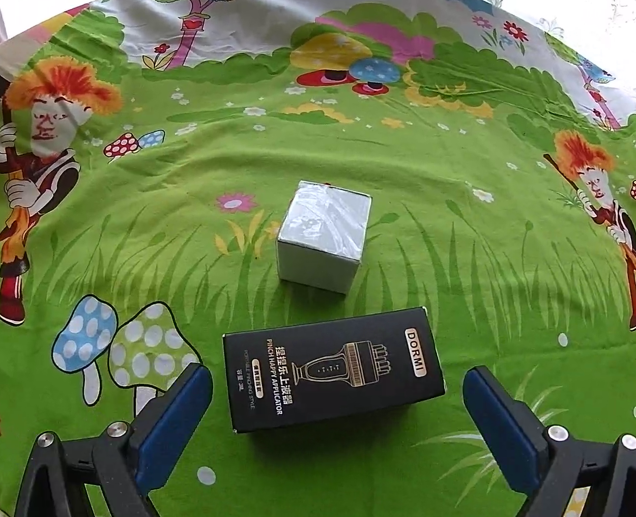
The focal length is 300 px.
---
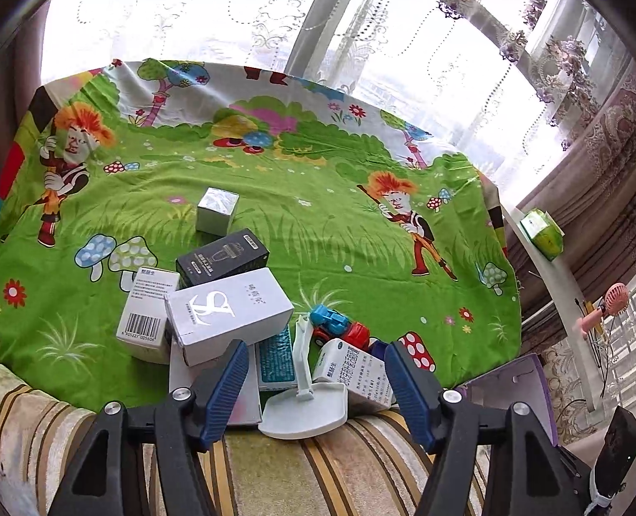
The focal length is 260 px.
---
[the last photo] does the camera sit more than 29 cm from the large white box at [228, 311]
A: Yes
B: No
B
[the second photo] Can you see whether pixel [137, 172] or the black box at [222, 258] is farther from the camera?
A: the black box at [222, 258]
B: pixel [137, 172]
B
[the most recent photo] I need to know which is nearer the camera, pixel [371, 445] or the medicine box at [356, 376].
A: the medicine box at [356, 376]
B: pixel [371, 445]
B
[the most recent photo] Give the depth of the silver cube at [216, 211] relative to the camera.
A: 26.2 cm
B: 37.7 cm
A
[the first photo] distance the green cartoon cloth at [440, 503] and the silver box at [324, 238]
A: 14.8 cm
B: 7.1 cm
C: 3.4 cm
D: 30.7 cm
A
